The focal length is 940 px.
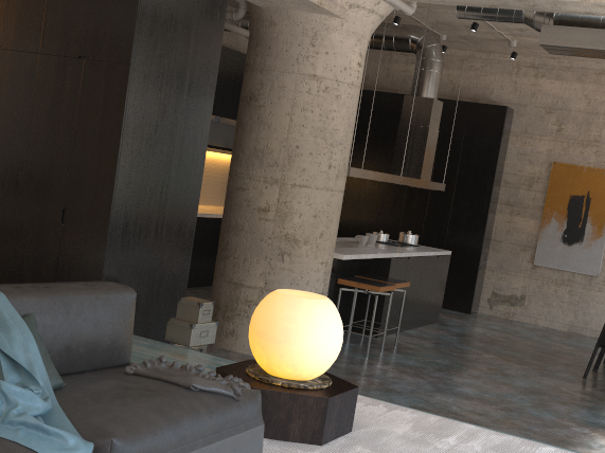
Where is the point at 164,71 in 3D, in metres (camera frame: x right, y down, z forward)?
(-0.89, -1.00, 6.18)

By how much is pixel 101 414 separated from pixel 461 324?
9.78 metres

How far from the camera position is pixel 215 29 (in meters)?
6.63

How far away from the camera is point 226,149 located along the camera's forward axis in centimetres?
1324

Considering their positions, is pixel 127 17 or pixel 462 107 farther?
pixel 462 107

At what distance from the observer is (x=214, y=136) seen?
44.8 ft

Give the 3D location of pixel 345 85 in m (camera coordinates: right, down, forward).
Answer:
(0.38, -1.24, 8.34)

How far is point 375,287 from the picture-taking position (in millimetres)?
9039

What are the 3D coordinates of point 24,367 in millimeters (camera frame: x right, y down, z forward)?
(-880, 449, 2975)

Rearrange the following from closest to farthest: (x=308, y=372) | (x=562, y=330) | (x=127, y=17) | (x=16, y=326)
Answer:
(x=16, y=326), (x=308, y=372), (x=127, y=17), (x=562, y=330)

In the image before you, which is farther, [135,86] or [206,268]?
[206,268]

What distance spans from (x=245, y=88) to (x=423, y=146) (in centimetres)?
356

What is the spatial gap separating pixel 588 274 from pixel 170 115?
28.1ft

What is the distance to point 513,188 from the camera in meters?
13.7

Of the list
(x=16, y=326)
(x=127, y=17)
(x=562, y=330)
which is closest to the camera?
(x=16, y=326)

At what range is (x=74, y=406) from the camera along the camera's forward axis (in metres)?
3.02

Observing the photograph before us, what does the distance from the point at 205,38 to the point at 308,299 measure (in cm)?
275

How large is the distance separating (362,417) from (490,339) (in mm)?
6818

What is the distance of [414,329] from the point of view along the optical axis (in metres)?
11.3

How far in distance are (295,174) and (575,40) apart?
8.53ft

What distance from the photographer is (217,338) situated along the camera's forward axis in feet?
27.8

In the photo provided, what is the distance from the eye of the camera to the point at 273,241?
8.26 m
